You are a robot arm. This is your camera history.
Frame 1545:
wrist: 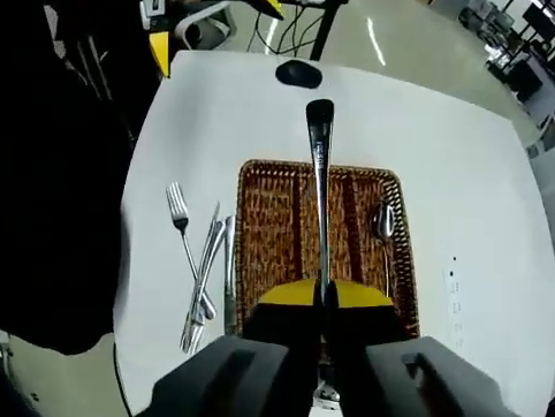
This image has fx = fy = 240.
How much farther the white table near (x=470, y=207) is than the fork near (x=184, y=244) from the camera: 7.8 cm.
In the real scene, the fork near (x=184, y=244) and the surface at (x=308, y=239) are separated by 18.7 cm, point to point.
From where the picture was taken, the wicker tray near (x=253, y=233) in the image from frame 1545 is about 36.1 cm away.
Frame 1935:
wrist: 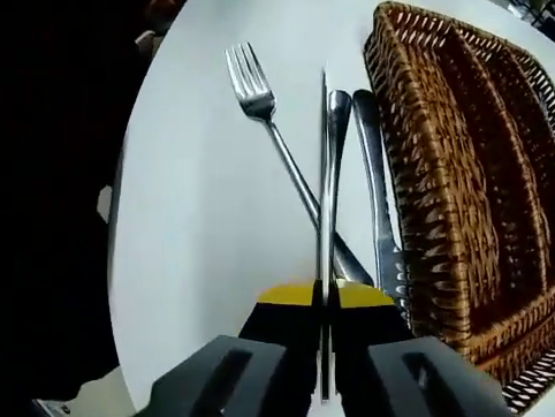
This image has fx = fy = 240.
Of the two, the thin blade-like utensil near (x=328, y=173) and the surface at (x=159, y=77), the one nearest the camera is the thin blade-like utensil near (x=328, y=173).
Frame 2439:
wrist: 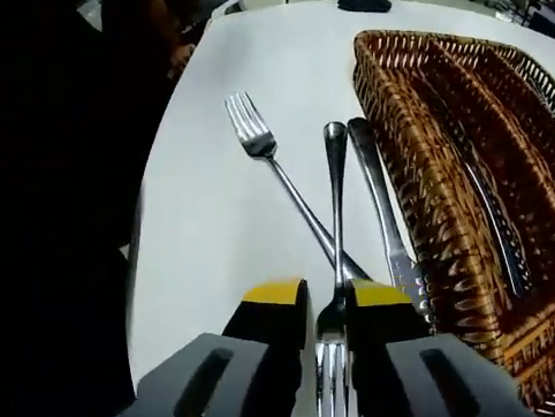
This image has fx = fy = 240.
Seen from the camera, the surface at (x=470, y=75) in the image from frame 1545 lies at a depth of 204.3 cm.
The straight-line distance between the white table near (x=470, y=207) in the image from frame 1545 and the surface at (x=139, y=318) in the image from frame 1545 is 67.6 cm.
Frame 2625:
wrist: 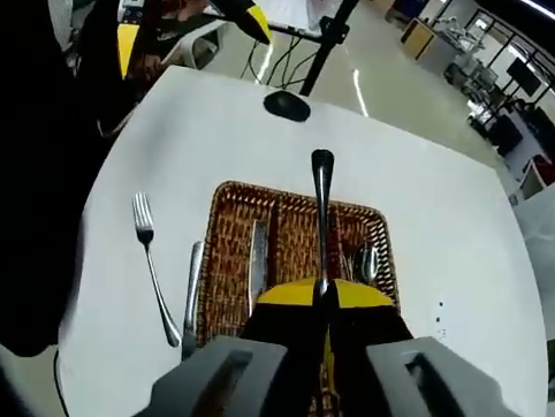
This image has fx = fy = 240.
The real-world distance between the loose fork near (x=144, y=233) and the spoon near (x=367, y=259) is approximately 32.3 cm.
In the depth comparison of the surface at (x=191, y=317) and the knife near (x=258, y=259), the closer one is the surface at (x=191, y=317).
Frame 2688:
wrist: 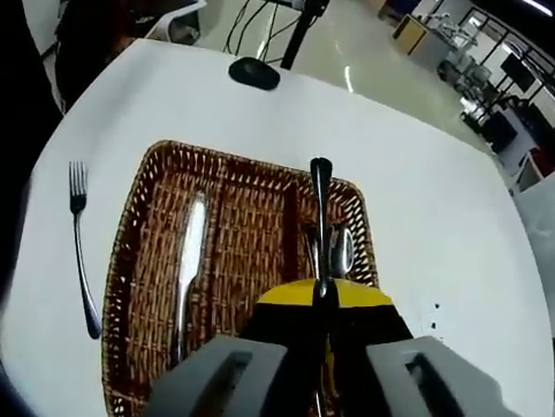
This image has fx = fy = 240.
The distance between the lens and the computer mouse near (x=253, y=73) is 39.2 cm.
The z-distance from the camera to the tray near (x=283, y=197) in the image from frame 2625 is 33.4 cm.
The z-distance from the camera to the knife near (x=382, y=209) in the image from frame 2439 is 14.7 cm.
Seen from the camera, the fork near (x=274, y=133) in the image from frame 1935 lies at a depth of 16.3 cm.
